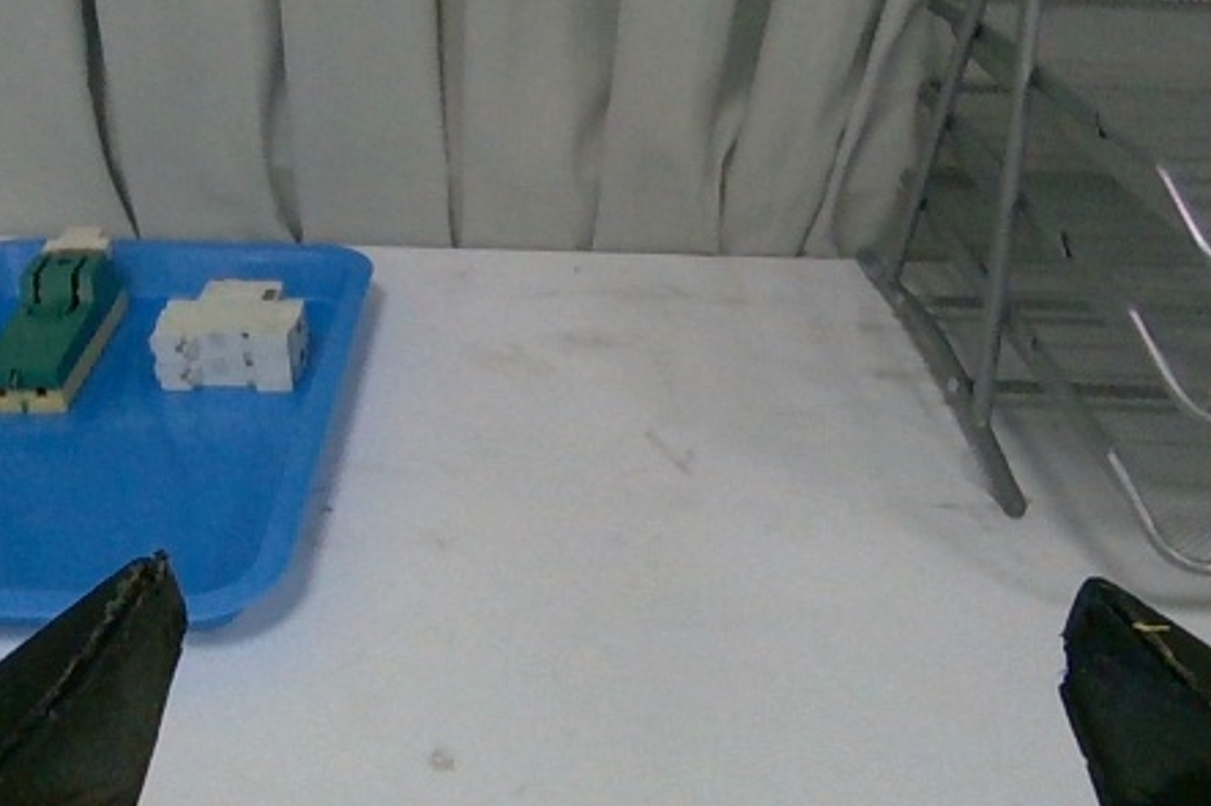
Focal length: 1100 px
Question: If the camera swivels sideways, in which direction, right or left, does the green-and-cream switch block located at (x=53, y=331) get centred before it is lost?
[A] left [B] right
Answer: A

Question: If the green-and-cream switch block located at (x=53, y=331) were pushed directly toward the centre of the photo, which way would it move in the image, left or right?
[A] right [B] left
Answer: A

